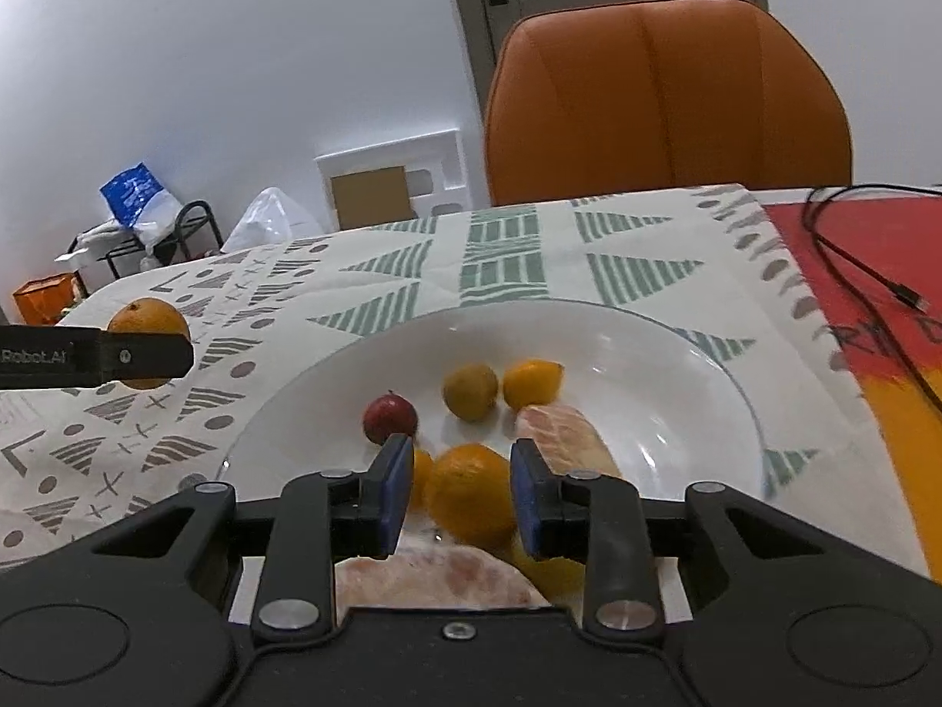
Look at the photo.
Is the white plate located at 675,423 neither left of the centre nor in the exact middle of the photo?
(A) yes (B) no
A
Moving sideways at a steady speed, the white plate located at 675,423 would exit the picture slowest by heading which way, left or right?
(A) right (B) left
B
